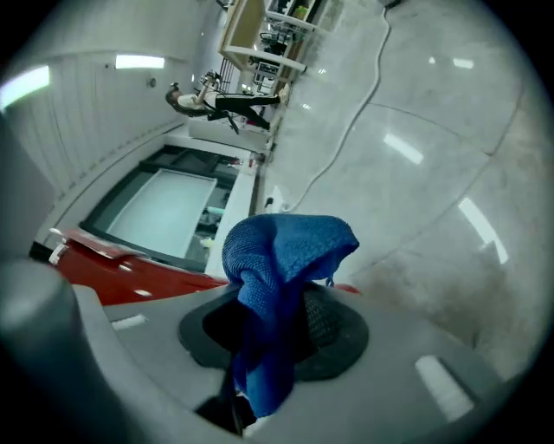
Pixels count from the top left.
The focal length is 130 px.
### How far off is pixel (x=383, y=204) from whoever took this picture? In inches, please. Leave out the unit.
6.3

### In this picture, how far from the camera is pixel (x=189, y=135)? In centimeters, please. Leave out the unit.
225.6

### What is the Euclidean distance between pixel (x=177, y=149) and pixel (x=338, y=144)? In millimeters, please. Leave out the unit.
3532

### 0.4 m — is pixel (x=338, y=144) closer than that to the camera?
Yes.

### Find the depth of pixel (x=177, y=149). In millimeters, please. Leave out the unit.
2416

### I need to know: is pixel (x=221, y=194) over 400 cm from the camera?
No.

